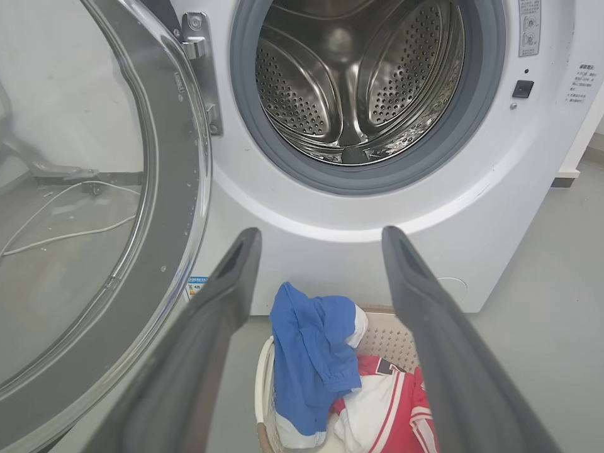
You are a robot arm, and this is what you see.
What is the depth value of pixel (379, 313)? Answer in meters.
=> ~0.512 meters.
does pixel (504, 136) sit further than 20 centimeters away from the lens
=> Yes.
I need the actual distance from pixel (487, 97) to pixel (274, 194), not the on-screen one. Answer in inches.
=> ~13.0 inches.
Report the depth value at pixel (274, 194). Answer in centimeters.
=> ~48.6 centimeters.
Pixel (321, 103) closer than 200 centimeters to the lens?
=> Yes.
